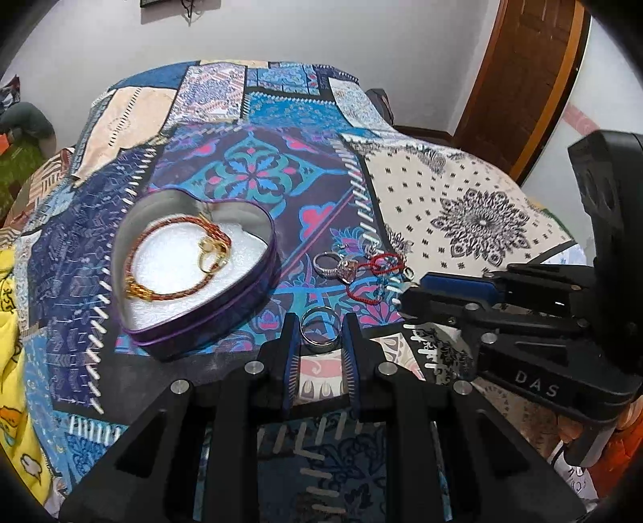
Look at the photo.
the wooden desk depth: Not in this picture.
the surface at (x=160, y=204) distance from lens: 5 in.
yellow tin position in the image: Not in this picture.
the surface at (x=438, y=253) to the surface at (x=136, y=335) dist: 9 in.
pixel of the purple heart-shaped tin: (x=201, y=317)
